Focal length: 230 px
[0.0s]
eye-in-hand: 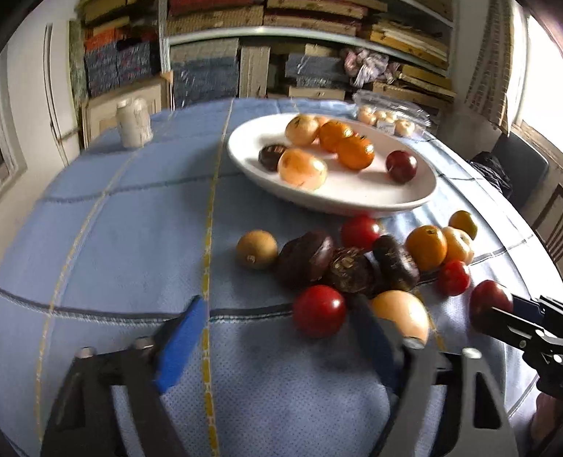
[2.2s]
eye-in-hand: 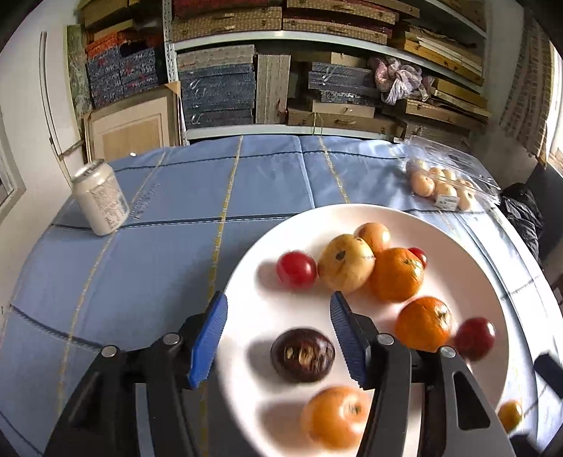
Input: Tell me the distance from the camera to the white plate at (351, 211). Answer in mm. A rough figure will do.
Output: 224 millimetres
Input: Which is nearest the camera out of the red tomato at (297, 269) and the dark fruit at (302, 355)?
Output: The dark fruit
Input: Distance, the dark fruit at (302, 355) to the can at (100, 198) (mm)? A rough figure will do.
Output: 272 millimetres
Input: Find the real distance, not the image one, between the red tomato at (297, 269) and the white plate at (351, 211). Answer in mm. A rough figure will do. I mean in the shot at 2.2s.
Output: 95 millimetres
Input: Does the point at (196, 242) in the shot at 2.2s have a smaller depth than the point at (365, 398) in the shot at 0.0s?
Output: No
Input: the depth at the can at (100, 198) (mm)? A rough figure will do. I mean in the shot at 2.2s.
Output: 205 millimetres
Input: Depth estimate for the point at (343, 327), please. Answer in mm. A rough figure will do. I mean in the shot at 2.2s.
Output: 92 millimetres
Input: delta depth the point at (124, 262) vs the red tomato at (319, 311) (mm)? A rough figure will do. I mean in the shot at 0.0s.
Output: 47 millimetres
